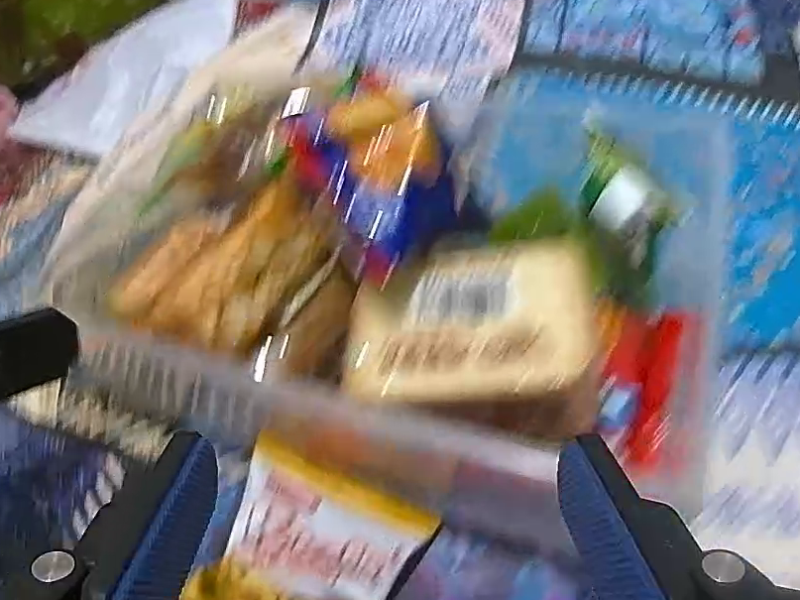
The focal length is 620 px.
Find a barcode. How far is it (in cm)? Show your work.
Location: (448, 296)
Endpoints: (411, 300), (512, 296)
Span in the image = √((512 − 411)² + (300 − 296)²) = 101 px
Actual span ≈ 3.1 cm
Distance from the camera = focal length × actual span ÷ span in the image = 620 × 3.1 ÷ 101 = 19.0 cm
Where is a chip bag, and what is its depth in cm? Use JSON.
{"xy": [310, 564], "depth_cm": 17.5}
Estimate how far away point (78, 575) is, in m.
0.070
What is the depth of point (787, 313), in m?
0.222
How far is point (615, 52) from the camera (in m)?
0.414
